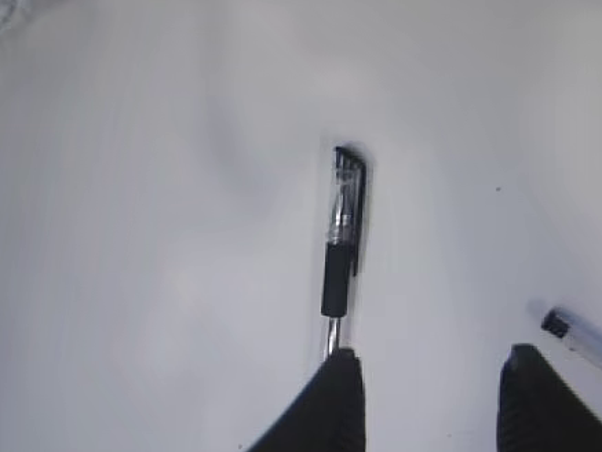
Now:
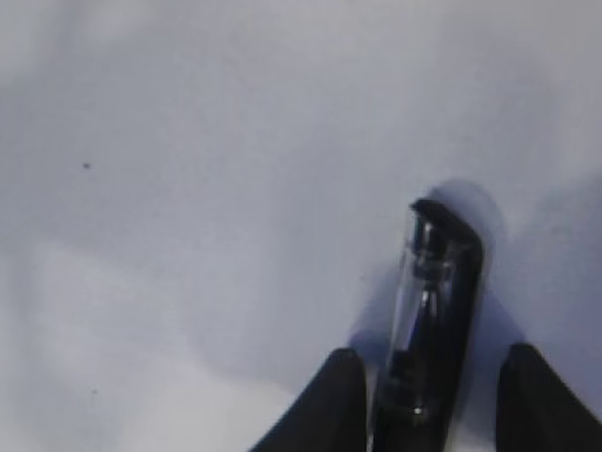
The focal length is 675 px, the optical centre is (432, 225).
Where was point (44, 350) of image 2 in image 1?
[180, 229]
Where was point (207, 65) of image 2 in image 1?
[254, 96]
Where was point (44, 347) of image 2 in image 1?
[180, 227]
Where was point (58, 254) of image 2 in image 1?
[189, 182]
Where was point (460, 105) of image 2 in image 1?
[356, 107]
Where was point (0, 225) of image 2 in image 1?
[165, 170]
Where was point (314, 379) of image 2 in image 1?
on the gripper
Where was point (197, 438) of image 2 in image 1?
[248, 269]
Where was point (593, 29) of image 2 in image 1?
[404, 75]
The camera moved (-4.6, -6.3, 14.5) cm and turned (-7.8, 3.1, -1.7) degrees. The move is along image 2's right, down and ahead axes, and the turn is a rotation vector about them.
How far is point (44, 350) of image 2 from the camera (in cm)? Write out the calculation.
Match in image 1: (180, 229)
Lens distortion: small
Corrected for the turn = (180, 229) rotated by (7.8, -3.1, 1.7) degrees = (136, 127)
Parallax in y = 127 - 350 = -223 px
Pixels from centre = 127 - 225 = -98 px
Depth = (focal length × move down - pixels from centre × move ahead) / parallax = (675 × (-6.3) - (-98) × 14.5) / (-223) = (-4252.5 - (-1421)) / (-223) = -2831.5 / (-223) = 12.7 cm
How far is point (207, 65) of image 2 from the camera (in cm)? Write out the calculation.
Match in image 1: (254, 96)
Lens distortion: small
Corrected for the turn = (254, 96) rotated by (7.8, -3.1, 1.7) degrees = (212, -12)
Parallax in y = -12 - 65 = -77 px
Pixels from centre = -12 - 225 = -237 px
Depth = (focal length × move down - pixels from centre × move ahead) / parallax = (675 × (-6.3) - (-237) × 14.5) / (-77) = (-4252.5 - (-3436.5)) / (-77) = -816 / (-77) = 10.6 cm
